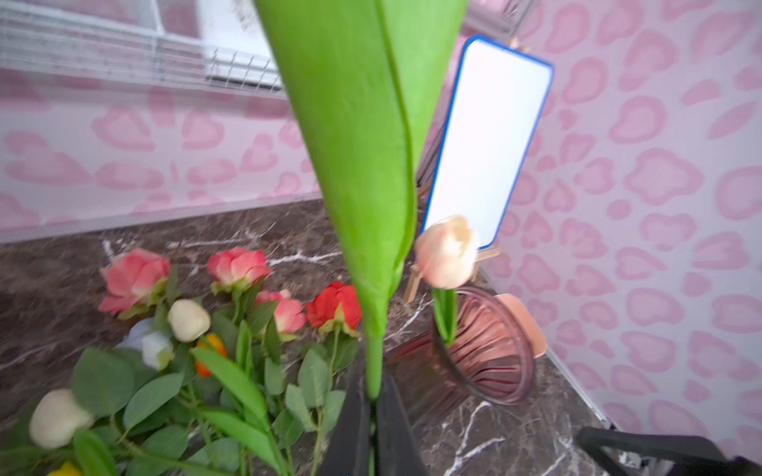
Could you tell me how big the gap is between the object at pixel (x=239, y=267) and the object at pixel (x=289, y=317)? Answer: 0.7 in
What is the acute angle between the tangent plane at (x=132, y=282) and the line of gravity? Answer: 64°
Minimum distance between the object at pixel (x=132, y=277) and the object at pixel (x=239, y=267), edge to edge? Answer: 1.6 in
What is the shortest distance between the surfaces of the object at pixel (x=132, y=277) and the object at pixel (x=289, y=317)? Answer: 4.3 in
